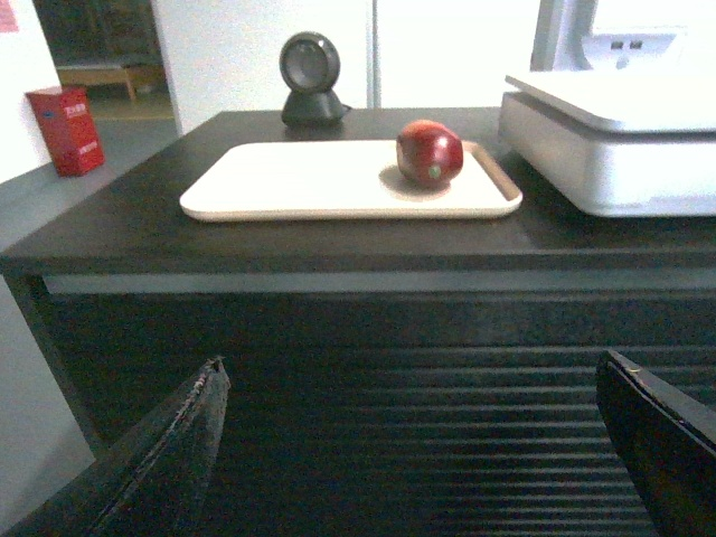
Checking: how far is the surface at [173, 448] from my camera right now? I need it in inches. 3.0 inches or so.
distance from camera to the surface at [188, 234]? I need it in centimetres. It's 36.8 centimetres away.
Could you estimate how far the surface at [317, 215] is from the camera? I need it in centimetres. I'd estimate 38.2 centimetres.
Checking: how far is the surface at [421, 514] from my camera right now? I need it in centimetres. I'd estimate 46.2 centimetres.
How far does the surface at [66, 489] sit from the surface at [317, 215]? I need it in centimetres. About 32.7 centimetres apart.
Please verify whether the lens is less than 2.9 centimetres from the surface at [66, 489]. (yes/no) No.
